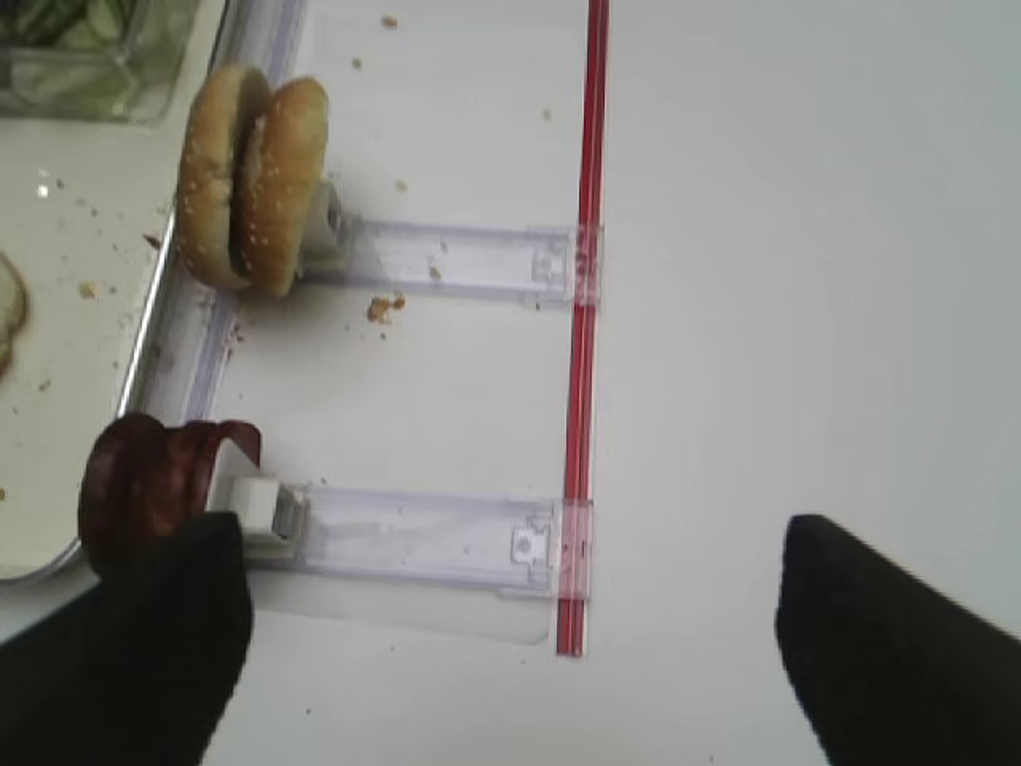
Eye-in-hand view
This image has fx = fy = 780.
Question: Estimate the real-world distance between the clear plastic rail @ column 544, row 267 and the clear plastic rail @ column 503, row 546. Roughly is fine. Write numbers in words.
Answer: one hundred thirty millimetres

